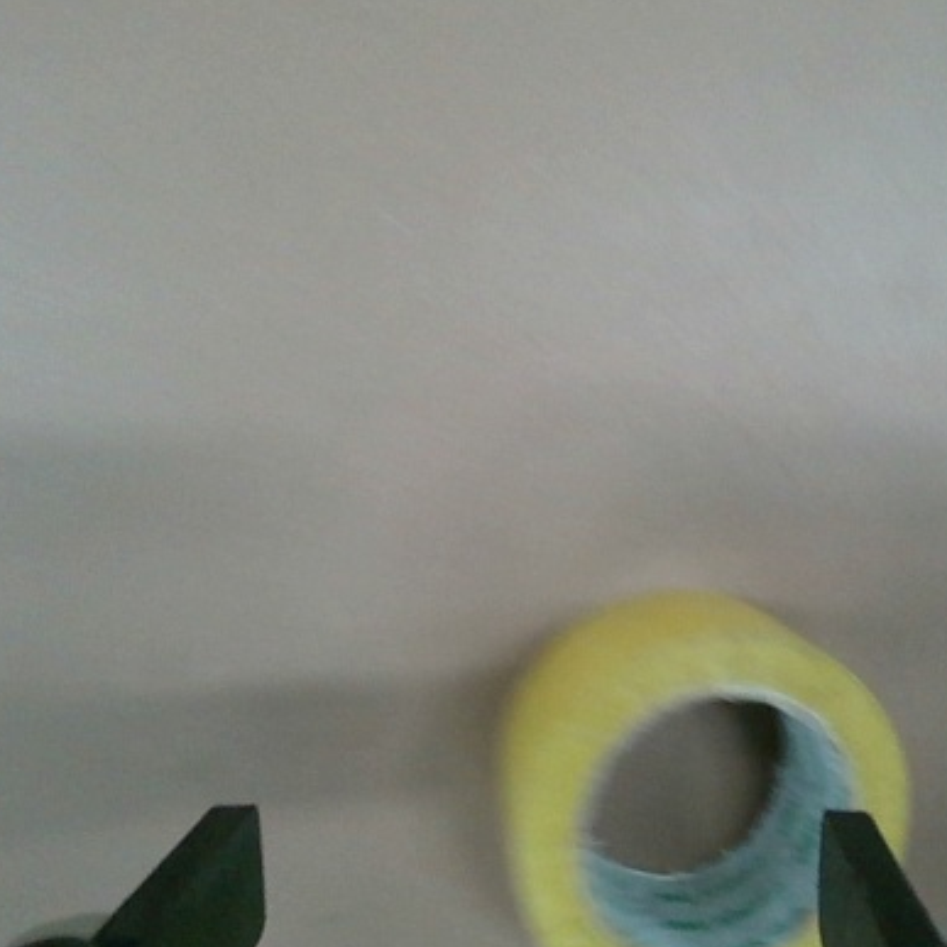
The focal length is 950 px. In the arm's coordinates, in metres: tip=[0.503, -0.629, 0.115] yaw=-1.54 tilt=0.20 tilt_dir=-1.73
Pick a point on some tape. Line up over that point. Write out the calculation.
Tape: pixel (715, 943)
Spot straight below the gripper: (487, 671)
Gap right in the image ≈ 0.059 m
Gap up in the image ≈ -0.073 m
Image right, in the arm's axes = (cos(yaw), sin(yaw)) = (cos(-1.54), sin(-1.54)) = (0.031, -1.000)
Image up, in the arm's axes = (-sin(yaw), cos(yaw)) = (1.000, 0.031)
Move = gap right * image right + gap up * image up = 0.059 * (0.031, -1.000) + (-0.073) * (1.000, 0.031) = (-0.071, -0.061) m
Target = tip + move = (0.503, -0.629) + (-0.071, -0.061) = (0.432, -0.690) m
Distance to move = sqrt((-0.071)^2 + (-0.061)^2) = 0.094 m
Lined up before the move (within 0.02 m)? 0.094 >= 0.02, so no
